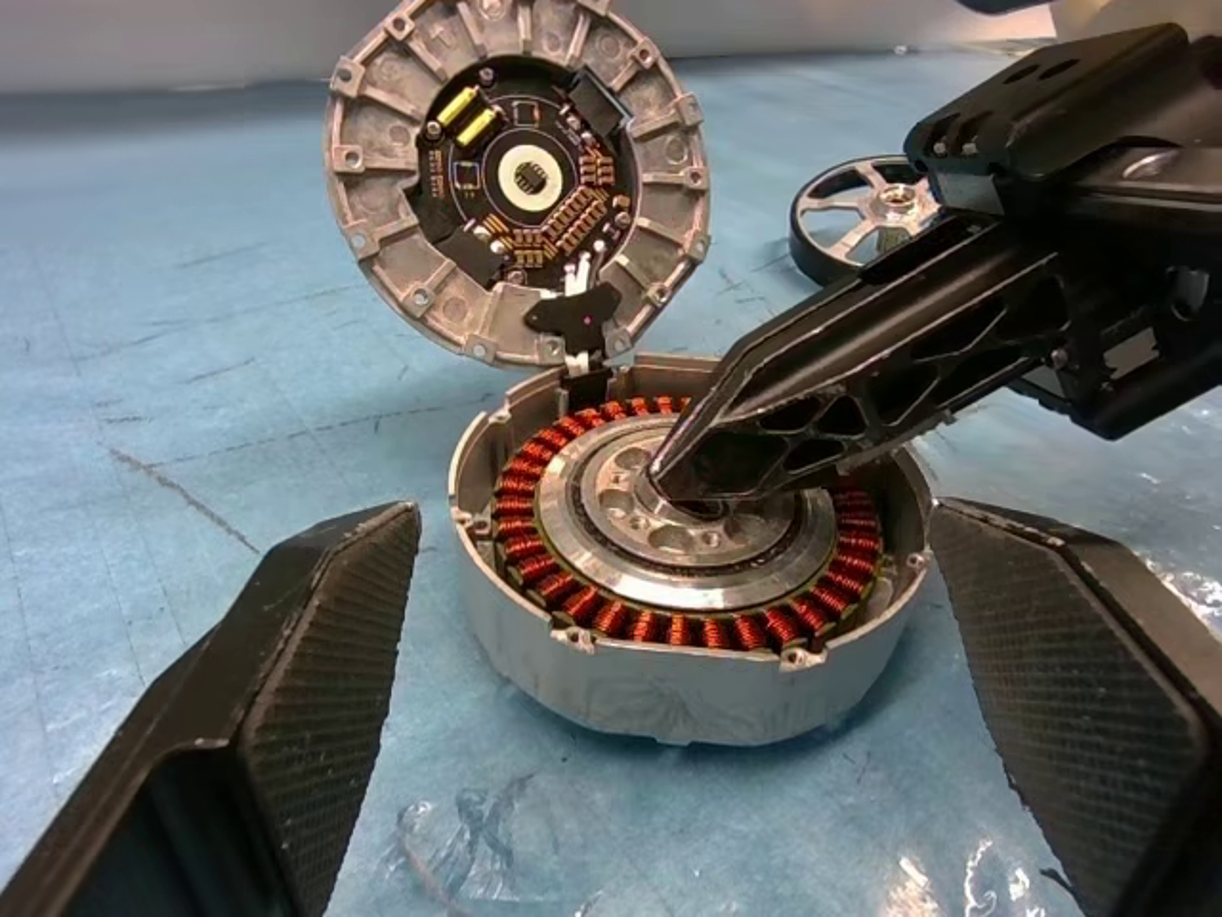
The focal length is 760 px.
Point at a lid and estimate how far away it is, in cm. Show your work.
Pixel: (516, 144)
Endpoints: (329, 183), (707, 183)
Size in pixels = 707 - 329 = 378 px
Actual size ~ 8.9 cm
Distance from the camera = focal length * actual size / size in pixels = 760 * 8.9 / 378 = 17.9 cm
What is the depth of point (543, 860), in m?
0.121
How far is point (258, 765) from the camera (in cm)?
6.2
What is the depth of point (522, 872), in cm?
12.0
